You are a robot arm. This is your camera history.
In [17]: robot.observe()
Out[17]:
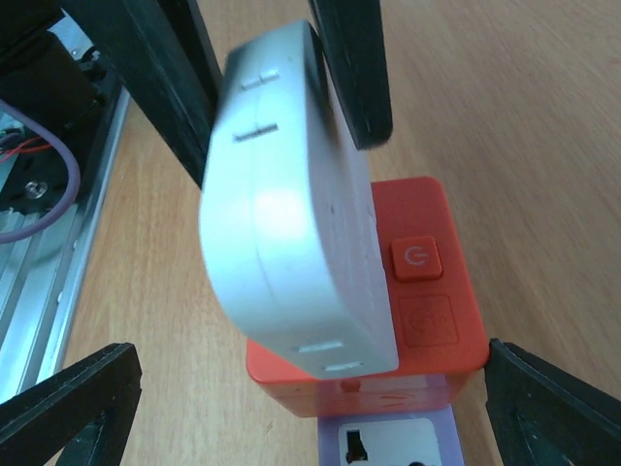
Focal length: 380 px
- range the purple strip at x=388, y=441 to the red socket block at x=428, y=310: 0.064 meters.
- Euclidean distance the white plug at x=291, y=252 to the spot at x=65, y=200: 0.259 meters.
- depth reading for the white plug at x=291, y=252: 0.046 meters.
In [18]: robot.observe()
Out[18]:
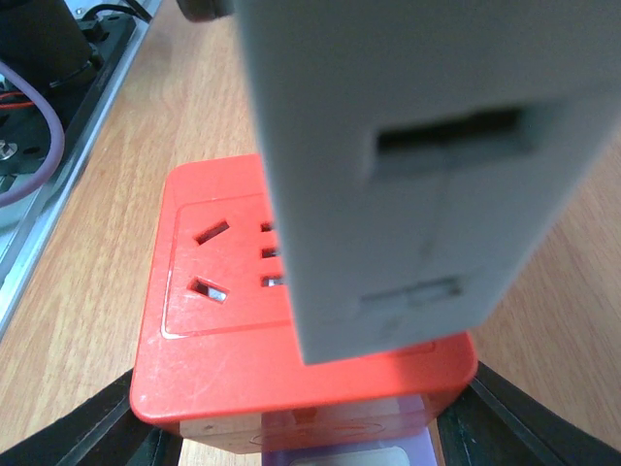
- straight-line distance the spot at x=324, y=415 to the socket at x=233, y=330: 0.022 meters.
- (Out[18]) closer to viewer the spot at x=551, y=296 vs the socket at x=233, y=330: The socket at x=233, y=330.
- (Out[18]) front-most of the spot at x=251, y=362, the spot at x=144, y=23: The spot at x=251, y=362.
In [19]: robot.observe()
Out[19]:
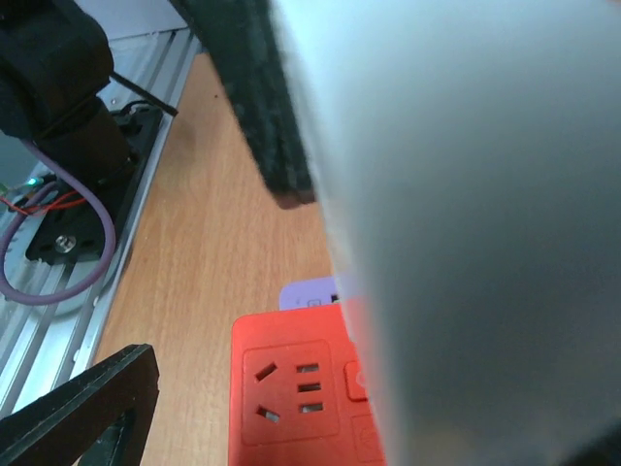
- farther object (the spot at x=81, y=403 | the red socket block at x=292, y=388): The red socket block at x=292, y=388.
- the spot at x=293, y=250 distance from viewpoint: 0.277 meters.
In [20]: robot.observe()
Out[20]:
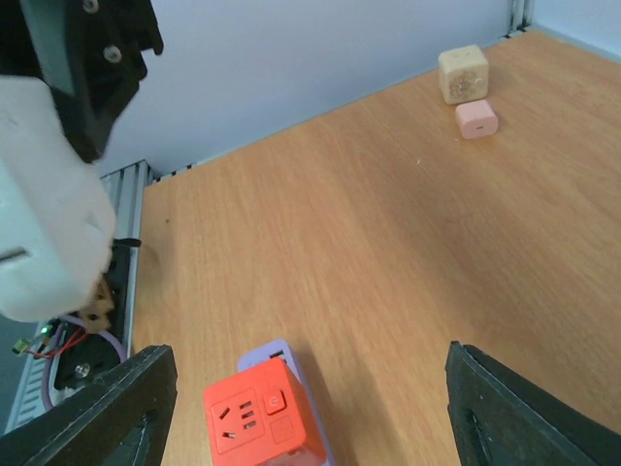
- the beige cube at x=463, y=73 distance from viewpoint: 0.510 meters.
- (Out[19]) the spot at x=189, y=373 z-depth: 0.230 meters.
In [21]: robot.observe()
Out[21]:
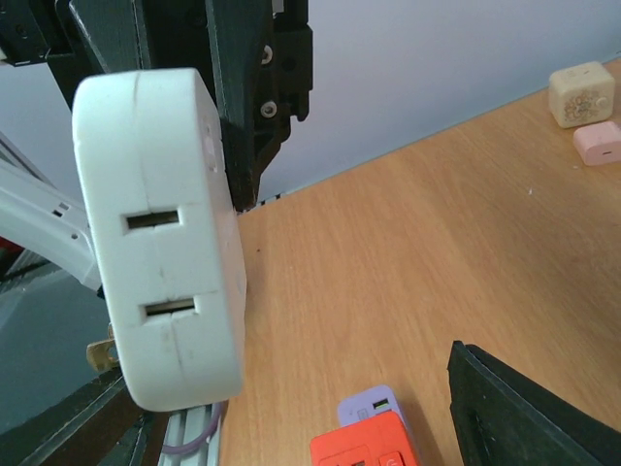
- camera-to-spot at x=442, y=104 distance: 0.649 meters.
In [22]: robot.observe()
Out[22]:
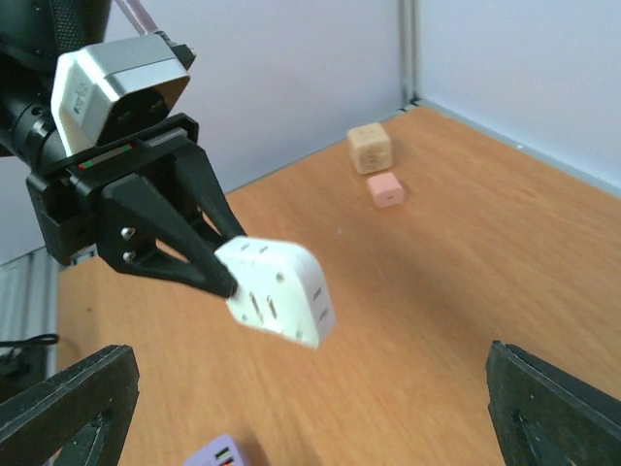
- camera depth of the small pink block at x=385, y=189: 0.533 meters.
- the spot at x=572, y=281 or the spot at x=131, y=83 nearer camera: The spot at x=131, y=83.
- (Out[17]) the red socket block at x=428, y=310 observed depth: 0.095 meters.
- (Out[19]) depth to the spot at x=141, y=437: 0.086 meters.
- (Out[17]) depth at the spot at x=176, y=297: 0.218 meters.
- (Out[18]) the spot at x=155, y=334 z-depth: 0.065 meters.
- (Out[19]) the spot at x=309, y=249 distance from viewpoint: 0.276 meters.
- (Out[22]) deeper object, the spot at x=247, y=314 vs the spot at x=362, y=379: The spot at x=362, y=379.
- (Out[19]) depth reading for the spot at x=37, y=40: 0.241 meters.
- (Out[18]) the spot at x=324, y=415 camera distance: 0.066 meters.
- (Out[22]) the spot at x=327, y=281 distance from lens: 0.470 meters.
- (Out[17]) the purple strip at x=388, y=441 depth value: 0.131 meters.
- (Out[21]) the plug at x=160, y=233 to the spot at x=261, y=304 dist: 0.436 meters.
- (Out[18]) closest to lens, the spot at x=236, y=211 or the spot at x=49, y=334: The spot at x=236, y=211.
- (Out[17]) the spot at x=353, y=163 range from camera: 0.081 meters.
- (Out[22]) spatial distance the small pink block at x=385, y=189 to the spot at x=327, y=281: 0.161 meters.
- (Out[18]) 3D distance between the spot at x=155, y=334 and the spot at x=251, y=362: 0.018 meters.
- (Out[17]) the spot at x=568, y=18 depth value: 0.298 meters.
